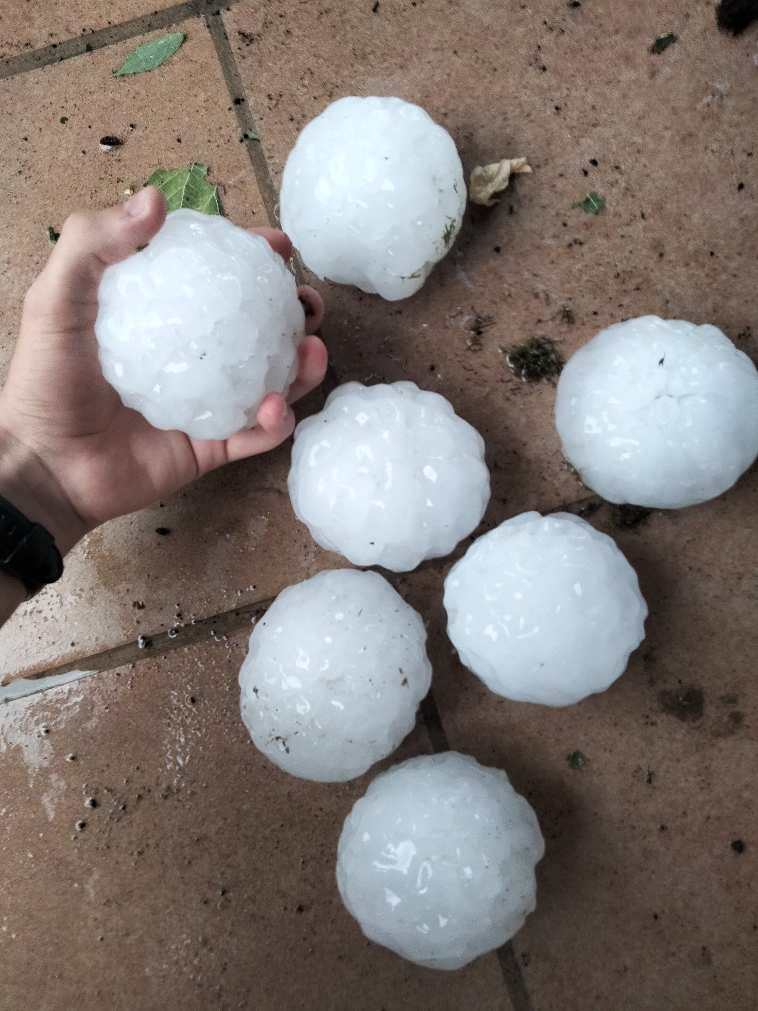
The physical width of the hailstone near (200,326) comes out to 8.3 cm.
From the viewpoint of this photo, the small green leaf fragment near (187,188) is 48.4 cm away.
The longest visible dimension of the dried yellow leaf near (494,179) is 3.0 cm.
